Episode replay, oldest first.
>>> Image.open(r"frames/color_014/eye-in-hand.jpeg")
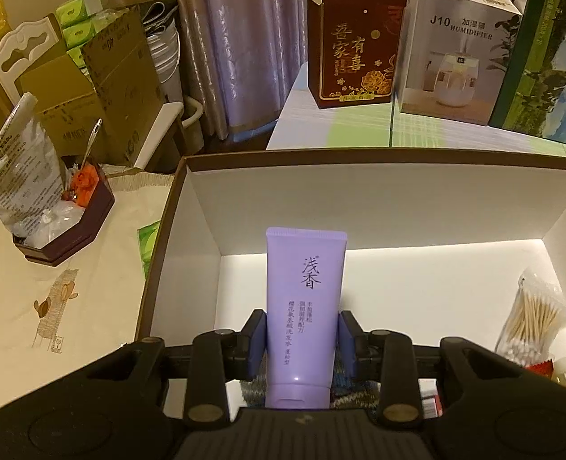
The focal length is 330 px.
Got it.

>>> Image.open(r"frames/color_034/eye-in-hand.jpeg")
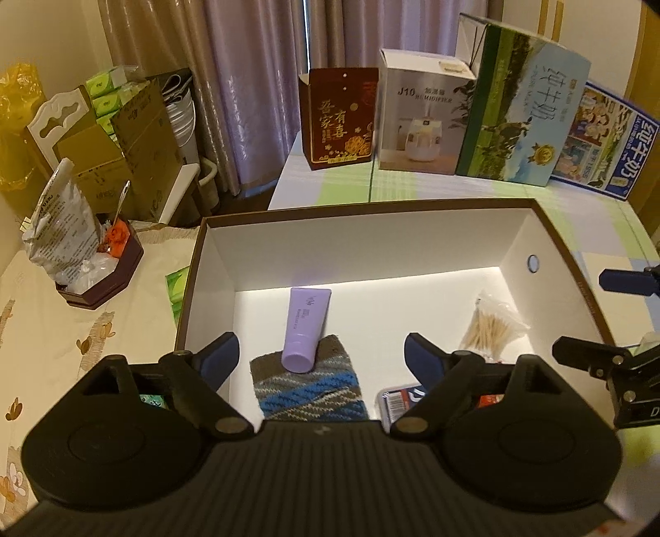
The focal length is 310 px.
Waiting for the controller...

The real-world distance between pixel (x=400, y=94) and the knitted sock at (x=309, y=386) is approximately 0.385m.
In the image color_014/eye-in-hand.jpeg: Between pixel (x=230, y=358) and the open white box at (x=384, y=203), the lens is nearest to pixel (x=230, y=358).
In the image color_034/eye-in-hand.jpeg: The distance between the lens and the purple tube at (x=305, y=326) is 0.276m.
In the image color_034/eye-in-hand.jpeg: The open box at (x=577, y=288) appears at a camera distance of 0.209m.
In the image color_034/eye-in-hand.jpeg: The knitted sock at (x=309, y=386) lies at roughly 0.250m from the camera.
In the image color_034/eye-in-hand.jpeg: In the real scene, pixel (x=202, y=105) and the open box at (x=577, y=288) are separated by 1.495m, point to point.
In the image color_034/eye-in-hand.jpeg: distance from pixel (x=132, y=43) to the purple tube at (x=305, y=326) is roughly 1.650m
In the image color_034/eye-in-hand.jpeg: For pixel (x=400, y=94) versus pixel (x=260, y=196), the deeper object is pixel (x=260, y=196).
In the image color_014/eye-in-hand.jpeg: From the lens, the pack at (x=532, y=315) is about 0.214m away.
